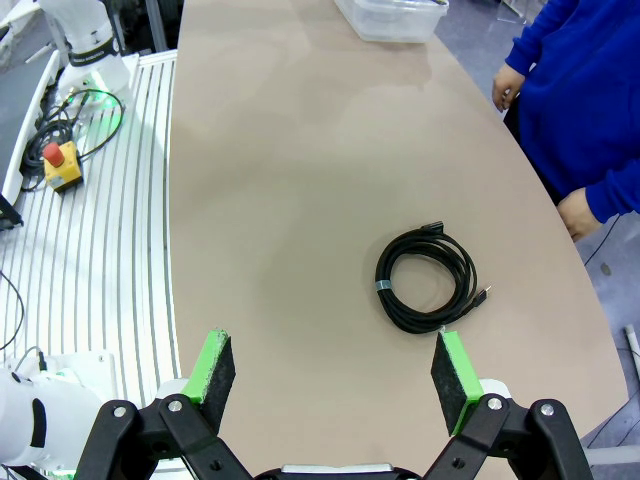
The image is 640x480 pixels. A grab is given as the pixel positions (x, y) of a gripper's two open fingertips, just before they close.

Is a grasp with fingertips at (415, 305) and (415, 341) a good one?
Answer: Yes

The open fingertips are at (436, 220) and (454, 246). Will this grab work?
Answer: No

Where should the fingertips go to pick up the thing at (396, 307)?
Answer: [[386, 234], [409, 266]]

